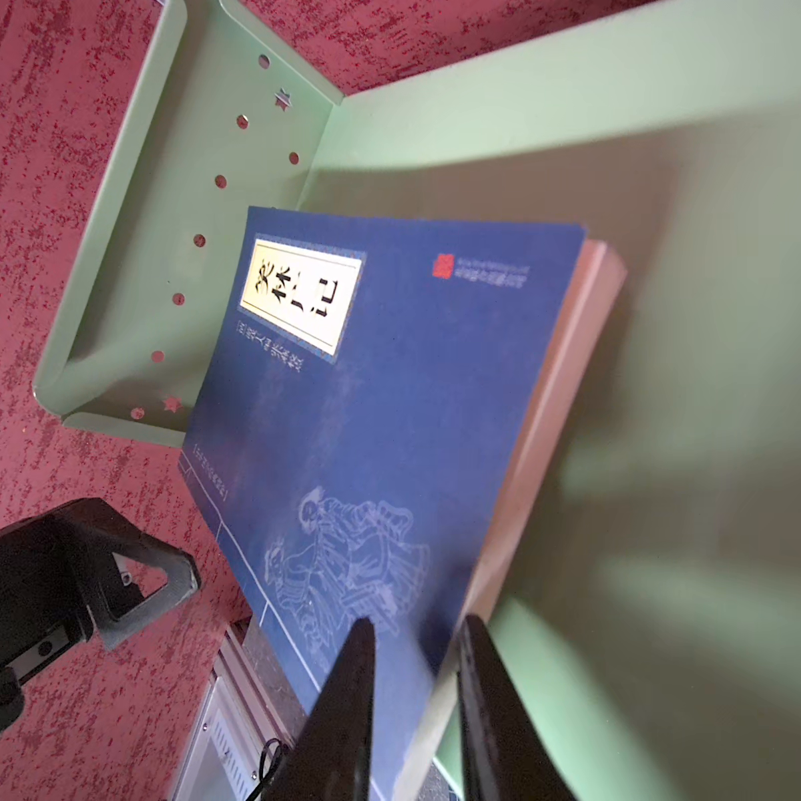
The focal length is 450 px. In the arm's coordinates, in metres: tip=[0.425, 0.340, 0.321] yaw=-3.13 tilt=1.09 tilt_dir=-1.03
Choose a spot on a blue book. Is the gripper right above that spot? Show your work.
Blue book: pixel (386, 389)
Where the gripper would land: (416, 648)
Offset right in the image ≈ -0.008 m
Offset up in the image ≈ 0.058 m
Image right, in the arm's axes = (cos(yaw), sin(yaw)) = (cos(-3.13), sin(-3.13)) = (-1.000, -0.012)
Image up, in the arm's axes = (-sin(yaw), cos(yaw)) = (0.012, -1.000)
Move = offset right · image right + offset up · image up = -0.008 · (-1.000, -0.012) + 0.058 · (0.012, -1.000) = (0.009, -0.058) m
New position = tip + move = (0.425, 0.340) + (0.009, -0.058) = (0.434, 0.282) m
Distance to move = √(0.009² + (-0.058)²) = 0.059 m
Lined up (within 0.02 m)? 0.059 ≥ 0.02, so no
